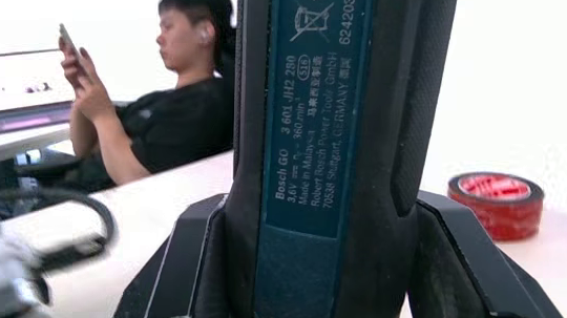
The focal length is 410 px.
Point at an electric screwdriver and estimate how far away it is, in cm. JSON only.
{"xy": [342, 42], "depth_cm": 5.9}
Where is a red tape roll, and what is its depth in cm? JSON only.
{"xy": [506, 202], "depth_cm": 48.3}
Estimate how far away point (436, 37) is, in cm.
6.0
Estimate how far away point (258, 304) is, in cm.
7.7
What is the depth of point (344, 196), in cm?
6.6
